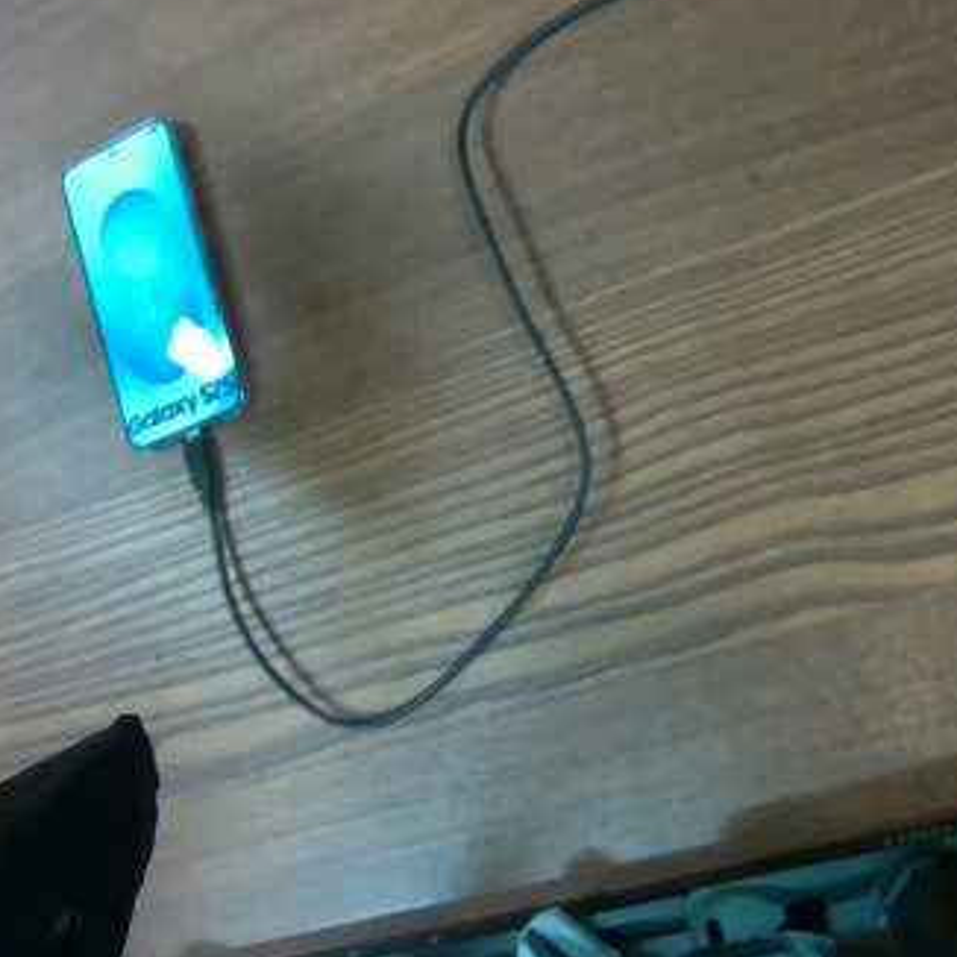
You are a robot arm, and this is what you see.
Input: Measure longest side of the phone. [inches]
Output: 5.7 inches
Input: How far away from the viewer does the phone sit? [inches]
Output: 17.3 inches
